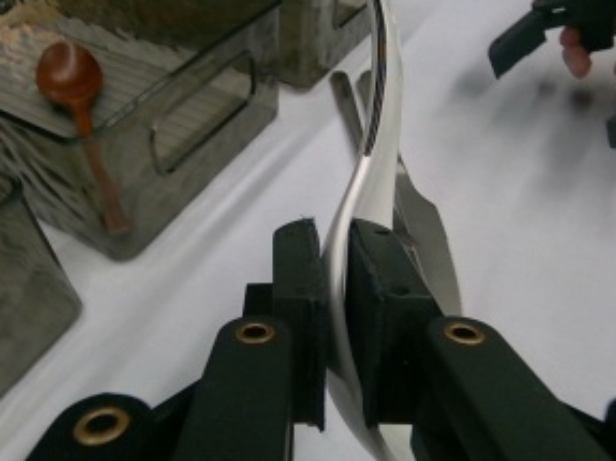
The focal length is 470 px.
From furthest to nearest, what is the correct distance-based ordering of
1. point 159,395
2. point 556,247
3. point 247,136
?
1. point 247,136
2. point 556,247
3. point 159,395

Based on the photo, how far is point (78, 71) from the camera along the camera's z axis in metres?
0.301

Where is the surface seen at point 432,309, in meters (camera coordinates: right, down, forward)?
(0.020, 0.013, 0.077)

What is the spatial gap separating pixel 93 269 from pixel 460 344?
0.202 meters

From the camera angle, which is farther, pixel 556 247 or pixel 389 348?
pixel 556 247

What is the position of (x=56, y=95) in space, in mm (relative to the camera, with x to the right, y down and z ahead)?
(-161, -87, 291)

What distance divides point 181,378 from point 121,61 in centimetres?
25.9

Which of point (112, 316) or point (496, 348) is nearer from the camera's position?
point (496, 348)

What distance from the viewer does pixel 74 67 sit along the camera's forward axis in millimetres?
301

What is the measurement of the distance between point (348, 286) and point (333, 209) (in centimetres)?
16.5

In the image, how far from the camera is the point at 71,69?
0.300m

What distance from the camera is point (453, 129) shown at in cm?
31.4

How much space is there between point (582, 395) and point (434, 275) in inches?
3.08

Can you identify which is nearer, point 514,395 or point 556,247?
point 514,395

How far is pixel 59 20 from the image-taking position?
37.1 centimetres

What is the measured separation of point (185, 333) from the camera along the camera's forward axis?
0.207 m

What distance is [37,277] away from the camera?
0.173 m

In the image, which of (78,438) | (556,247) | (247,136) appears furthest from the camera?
(247,136)

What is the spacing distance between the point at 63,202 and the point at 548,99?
0.327 m

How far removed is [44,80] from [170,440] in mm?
306

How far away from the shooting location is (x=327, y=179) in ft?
0.904

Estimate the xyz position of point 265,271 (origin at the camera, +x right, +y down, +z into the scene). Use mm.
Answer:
(-21, 20, 231)

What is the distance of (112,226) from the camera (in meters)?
0.210
